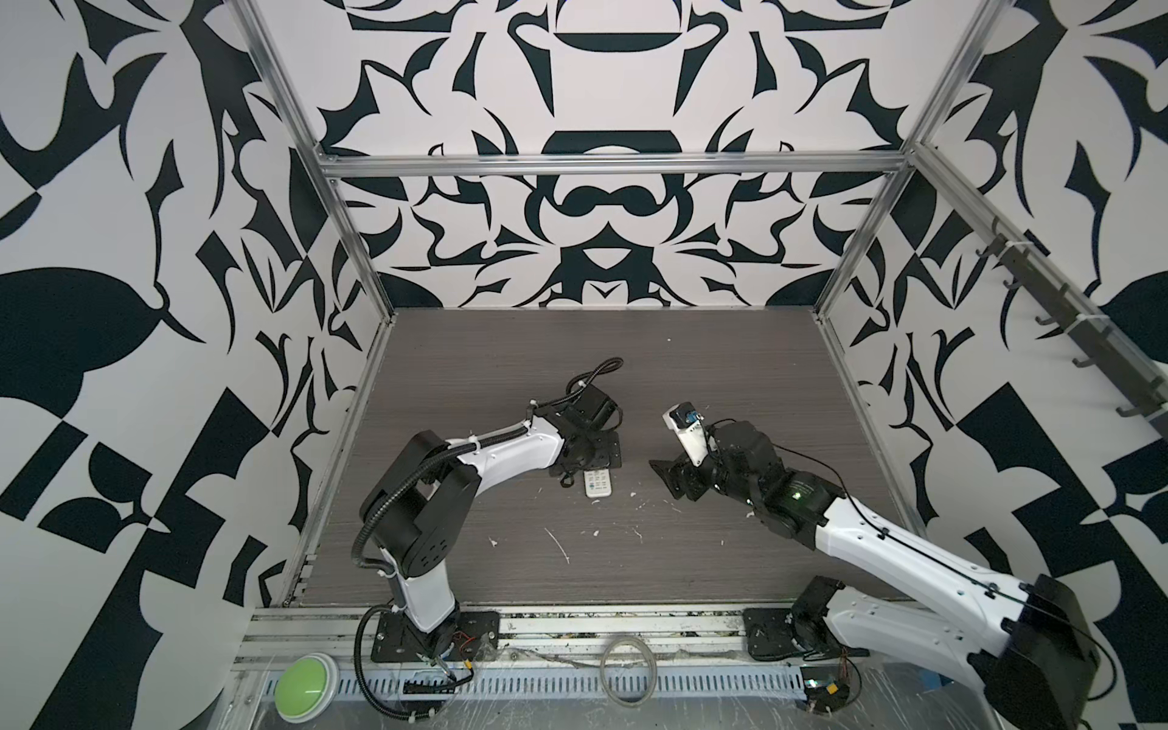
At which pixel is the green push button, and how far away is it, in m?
(308, 682), 0.709 m
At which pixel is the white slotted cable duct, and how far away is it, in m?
(487, 686), 0.713 m
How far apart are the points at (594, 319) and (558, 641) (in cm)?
73.8
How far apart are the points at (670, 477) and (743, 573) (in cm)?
27.6
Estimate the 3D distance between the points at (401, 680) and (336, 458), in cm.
48.4
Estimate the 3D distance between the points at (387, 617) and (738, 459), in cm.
62.7
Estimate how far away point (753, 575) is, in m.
0.818
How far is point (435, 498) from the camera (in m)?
0.471
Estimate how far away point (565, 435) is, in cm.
64.0
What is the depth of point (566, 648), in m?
0.743
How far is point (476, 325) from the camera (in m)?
1.238
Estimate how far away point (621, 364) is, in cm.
79.6
